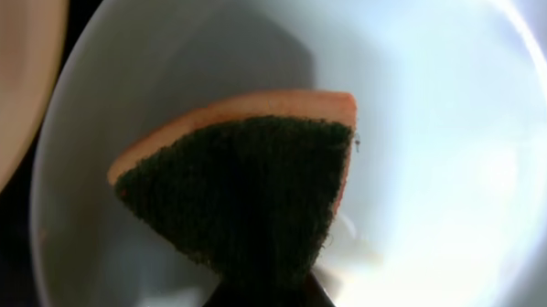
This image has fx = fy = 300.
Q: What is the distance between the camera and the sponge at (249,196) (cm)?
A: Approximately 8.3 centimetres.
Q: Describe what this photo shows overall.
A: A wedge of sponge with a dark green scouring side and an orange edge is held over a pale, shiny round dish, apparently by the gripper at the bottom of the view. Bright light glares off the right side of the dish. Part of another rounded, peach-coloured object shows at the left edge against a dark background.
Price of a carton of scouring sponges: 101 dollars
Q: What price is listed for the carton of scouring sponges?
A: The carton of scouring sponges is listed at 101 dollars.
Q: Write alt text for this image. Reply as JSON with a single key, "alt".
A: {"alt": "Close-up of a dark green and orange sponge held over a pale, glossy round dish"}
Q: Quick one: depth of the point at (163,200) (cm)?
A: About 8.4 centimetres.
